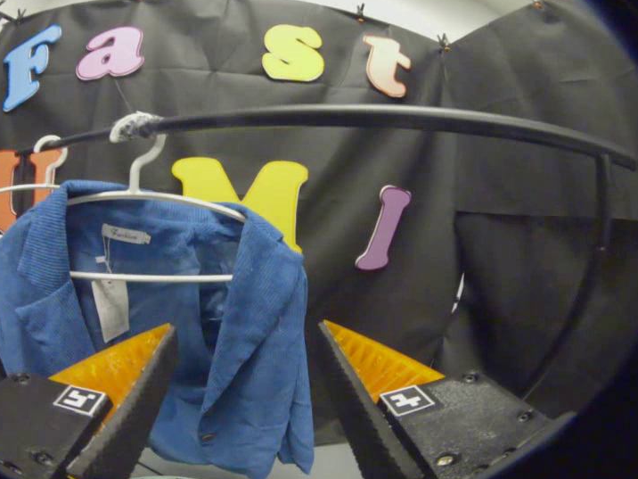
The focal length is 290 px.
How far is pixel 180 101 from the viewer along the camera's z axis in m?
0.585

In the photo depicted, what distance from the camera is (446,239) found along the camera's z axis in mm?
945

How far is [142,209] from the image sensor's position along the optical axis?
24.7cm

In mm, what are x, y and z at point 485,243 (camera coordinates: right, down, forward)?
(560, 27, 835)

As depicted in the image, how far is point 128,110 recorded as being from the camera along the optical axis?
0.536 meters

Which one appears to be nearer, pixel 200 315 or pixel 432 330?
pixel 200 315

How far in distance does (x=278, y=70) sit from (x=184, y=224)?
25.89 inches

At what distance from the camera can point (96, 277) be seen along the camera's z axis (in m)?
0.216

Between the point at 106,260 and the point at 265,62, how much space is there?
73.7 cm

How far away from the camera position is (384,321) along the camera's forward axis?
37.17 inches

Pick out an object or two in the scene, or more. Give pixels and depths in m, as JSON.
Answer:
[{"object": "pale tag", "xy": [111, 309], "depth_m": 0.237}]

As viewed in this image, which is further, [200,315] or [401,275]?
[401,275]

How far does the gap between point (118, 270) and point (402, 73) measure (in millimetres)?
1063

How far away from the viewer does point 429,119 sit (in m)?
0.153

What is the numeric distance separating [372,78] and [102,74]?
0.826m

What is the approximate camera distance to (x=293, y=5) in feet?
2.185

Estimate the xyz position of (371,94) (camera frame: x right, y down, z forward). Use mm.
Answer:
(192, -499, 787)

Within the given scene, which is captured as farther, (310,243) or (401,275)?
(401,275)
